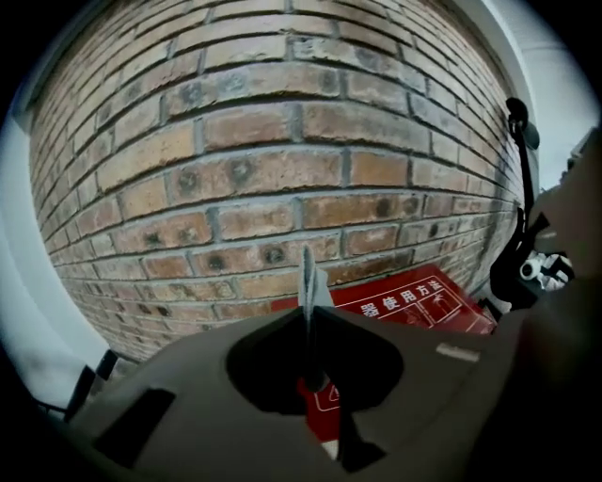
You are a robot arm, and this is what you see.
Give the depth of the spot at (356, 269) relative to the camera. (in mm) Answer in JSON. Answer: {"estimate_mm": 255}
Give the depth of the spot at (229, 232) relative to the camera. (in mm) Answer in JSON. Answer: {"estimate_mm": 187}
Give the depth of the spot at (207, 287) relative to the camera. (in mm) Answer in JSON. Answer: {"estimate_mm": 219}
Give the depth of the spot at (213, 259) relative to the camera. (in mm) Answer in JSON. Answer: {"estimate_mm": 199}
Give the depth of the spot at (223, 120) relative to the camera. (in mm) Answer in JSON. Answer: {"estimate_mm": 128}
